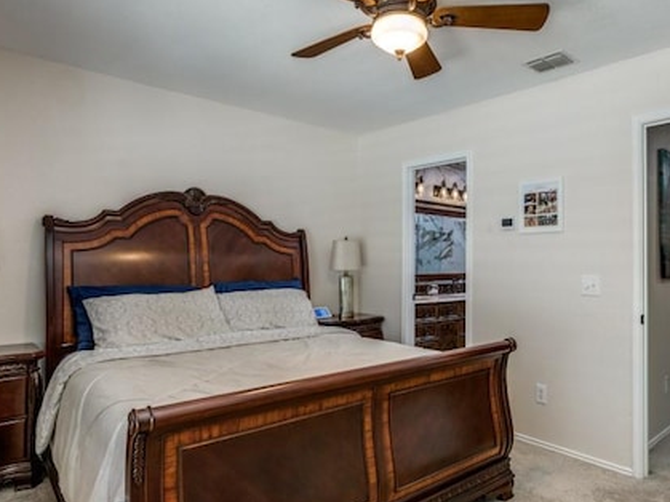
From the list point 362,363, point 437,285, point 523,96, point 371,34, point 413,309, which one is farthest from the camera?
point 437,285

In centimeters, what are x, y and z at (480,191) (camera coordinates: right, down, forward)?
(115, -47, 377)

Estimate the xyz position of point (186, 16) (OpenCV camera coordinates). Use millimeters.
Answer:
(-744, -1196, 2633)

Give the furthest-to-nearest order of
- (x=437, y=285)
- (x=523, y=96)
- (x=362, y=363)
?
(x=437, y=285)
(x=523, y=96)
(x=362, y=363)

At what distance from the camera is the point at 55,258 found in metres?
3.30

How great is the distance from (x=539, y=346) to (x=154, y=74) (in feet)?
10.7

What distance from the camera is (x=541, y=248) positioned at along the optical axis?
11.0ft

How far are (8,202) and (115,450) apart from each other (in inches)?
89.4

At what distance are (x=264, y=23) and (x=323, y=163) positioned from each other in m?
2.15

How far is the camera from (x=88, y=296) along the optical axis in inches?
128

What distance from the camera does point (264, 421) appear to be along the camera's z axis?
179cm

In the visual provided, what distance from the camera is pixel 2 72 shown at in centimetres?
328

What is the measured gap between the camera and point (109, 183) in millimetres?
3644

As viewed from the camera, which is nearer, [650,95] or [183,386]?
[183,386]

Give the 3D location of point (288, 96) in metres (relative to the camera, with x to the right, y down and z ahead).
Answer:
(-0.34, -1.18, 3.84)

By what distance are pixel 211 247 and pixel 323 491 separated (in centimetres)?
236

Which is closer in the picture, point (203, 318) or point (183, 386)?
point (183, 386)

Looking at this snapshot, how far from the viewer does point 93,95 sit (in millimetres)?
3578

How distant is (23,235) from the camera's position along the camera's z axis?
336 centimetres

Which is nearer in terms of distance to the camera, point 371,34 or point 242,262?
point 371,34

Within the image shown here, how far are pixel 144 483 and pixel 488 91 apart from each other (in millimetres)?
3209

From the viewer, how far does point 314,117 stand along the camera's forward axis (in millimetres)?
4393

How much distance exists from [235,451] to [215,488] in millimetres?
125
